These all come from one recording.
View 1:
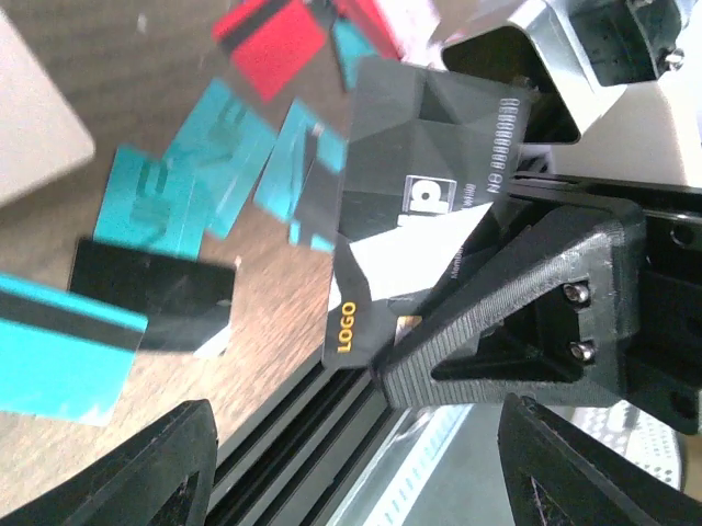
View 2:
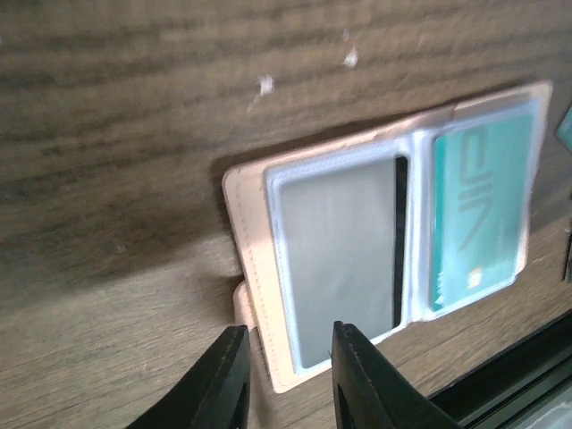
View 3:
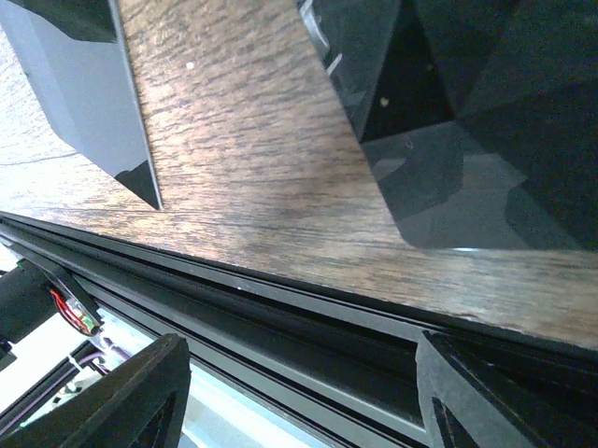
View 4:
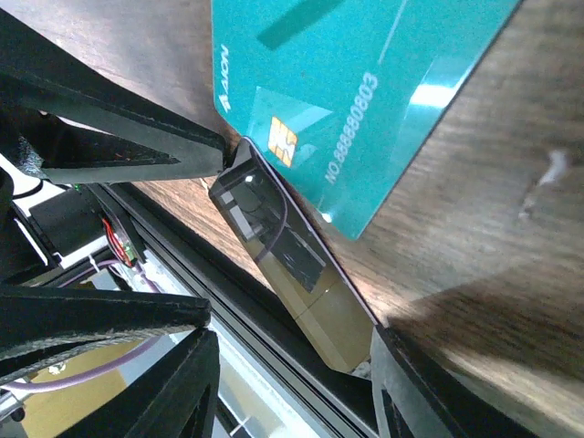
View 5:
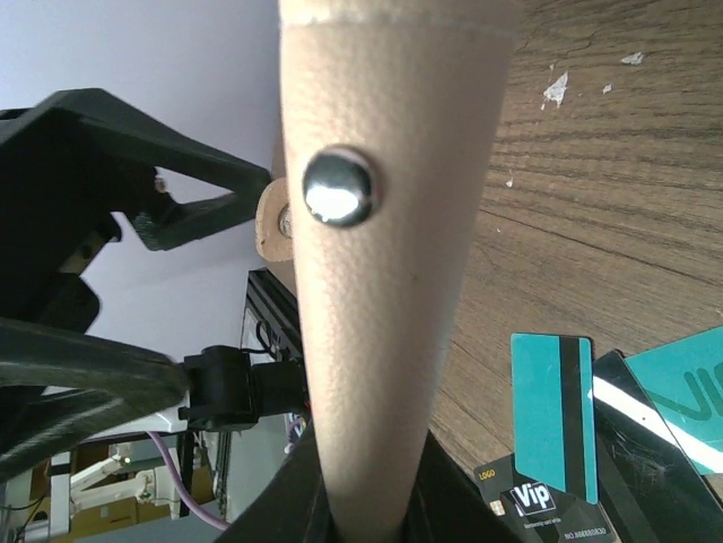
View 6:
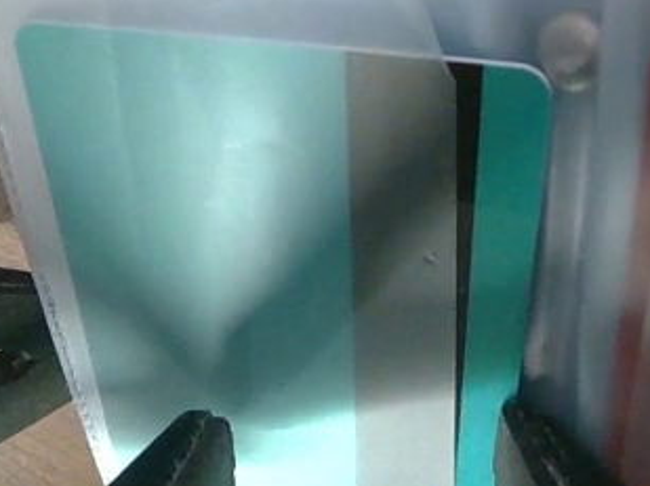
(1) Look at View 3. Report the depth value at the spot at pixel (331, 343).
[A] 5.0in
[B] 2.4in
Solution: A
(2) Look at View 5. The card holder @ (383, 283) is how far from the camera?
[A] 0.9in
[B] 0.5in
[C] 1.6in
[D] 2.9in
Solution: C
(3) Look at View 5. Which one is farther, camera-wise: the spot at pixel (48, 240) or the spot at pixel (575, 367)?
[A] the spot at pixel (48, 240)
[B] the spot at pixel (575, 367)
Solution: B
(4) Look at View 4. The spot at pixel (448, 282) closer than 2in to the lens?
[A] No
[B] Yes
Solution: A
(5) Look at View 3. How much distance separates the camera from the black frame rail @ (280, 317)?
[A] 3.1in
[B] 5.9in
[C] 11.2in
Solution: B
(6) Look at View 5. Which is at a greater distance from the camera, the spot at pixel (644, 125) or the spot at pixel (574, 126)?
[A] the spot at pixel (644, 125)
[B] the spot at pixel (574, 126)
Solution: B
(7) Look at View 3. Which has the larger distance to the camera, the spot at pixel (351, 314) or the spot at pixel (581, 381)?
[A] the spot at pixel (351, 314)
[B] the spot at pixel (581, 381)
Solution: A
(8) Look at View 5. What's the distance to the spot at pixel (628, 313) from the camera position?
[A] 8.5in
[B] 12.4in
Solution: A
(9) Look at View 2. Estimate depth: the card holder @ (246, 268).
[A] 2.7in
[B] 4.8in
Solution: B
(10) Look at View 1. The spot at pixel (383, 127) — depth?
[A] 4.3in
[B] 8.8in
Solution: A
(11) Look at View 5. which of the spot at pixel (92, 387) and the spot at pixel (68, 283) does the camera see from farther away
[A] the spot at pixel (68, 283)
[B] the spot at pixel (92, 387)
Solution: A
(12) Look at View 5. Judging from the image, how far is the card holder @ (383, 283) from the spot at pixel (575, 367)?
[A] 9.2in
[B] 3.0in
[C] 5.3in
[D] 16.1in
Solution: A
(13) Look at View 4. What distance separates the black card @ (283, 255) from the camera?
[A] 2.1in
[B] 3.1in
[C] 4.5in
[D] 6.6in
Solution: C
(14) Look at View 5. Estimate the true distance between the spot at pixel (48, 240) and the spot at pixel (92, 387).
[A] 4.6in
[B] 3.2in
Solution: B
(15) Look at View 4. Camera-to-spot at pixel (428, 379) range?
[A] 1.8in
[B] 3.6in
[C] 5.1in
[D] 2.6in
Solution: D
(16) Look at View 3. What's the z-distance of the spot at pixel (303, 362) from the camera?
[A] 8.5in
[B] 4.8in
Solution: B
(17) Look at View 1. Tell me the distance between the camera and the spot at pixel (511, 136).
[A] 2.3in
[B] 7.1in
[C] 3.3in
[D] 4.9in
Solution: D
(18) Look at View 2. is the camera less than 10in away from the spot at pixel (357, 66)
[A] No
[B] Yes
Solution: B
